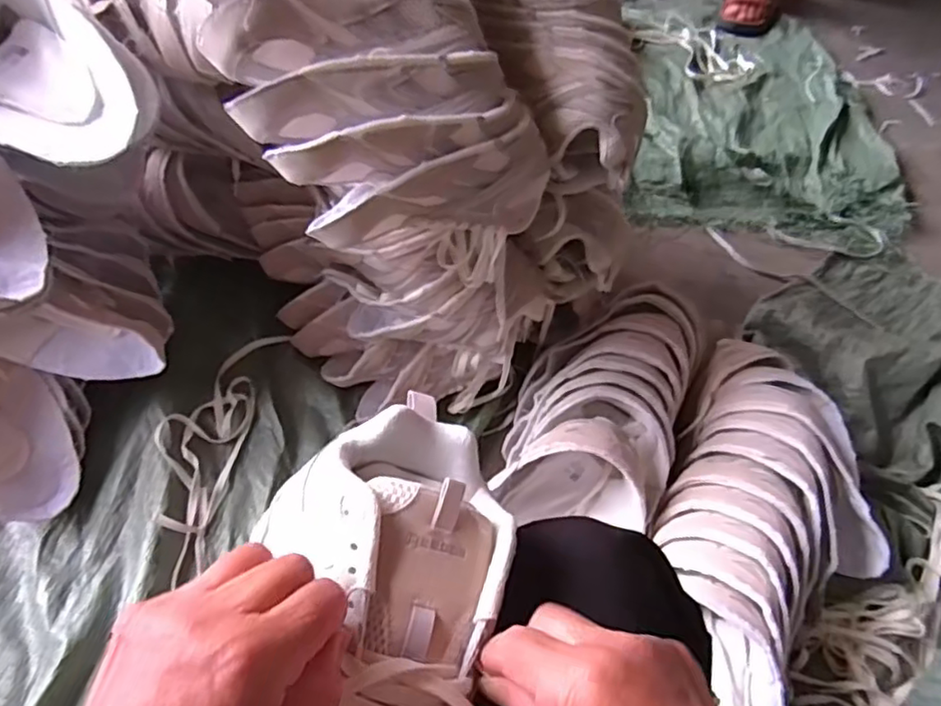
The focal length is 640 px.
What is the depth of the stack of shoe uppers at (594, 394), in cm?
75.3
